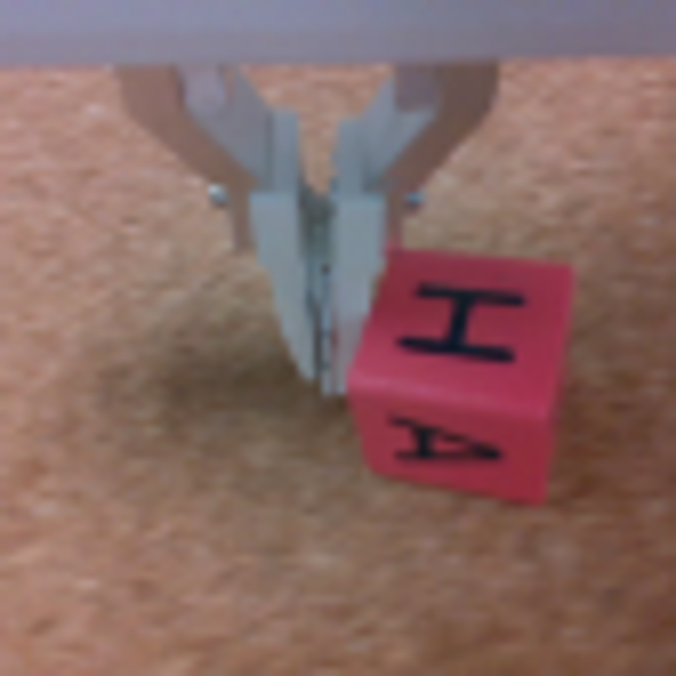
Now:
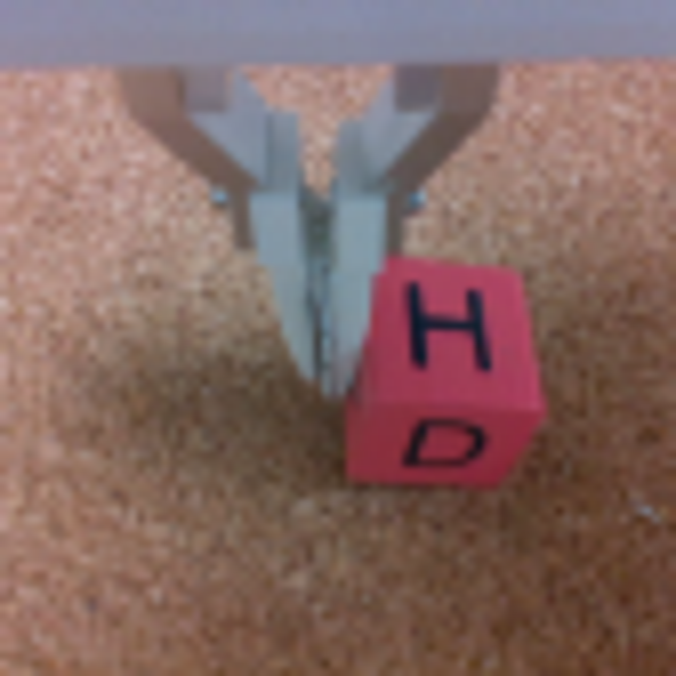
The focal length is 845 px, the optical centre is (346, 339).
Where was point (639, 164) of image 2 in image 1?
out of view
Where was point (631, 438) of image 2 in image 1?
out of view
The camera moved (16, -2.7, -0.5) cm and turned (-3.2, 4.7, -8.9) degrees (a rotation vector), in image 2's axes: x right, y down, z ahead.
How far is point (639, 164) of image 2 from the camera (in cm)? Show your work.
Match in image 1: out of view, so can't triangulate
Depth ≈ 24.7 cm
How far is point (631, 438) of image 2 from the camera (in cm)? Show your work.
Match in image 1: out of view, so can't triangulate
Depth ≈ 19.7 cm
